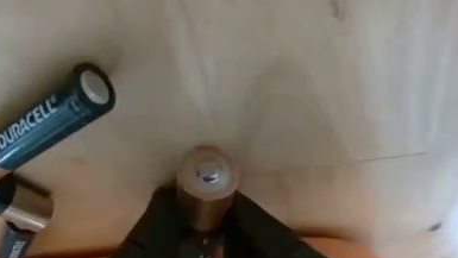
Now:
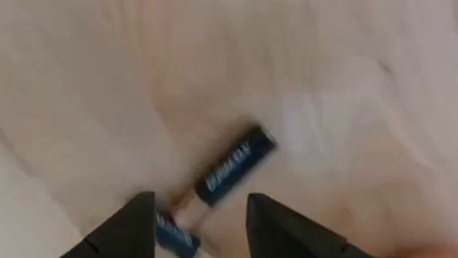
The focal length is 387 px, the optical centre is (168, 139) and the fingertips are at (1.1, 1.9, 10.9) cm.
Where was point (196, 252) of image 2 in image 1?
[12, 200]
